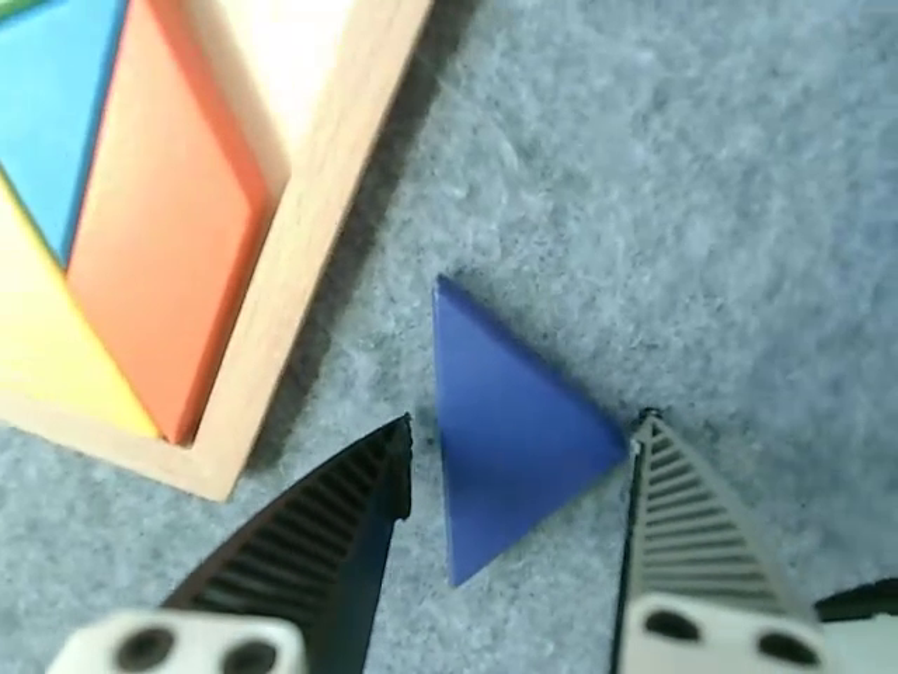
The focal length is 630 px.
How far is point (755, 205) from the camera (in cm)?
10.5
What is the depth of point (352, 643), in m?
0.089
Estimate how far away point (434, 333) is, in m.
0.110
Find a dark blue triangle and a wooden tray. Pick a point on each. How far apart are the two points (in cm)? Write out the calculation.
Dark blue triangle: at (511, 430), depth ≈ 11.7 cm
Wooden tray: at (323, 225), depth ≈ 10.2 cm
Offset across the image ≈ 4.7 cm
Depth offset = 11.7 − 10.2 = 1.5 cm
Straight-line distance = √(offset across the image² + depth offset²) = √(4.7² + 1.5²) = 4.9 cm
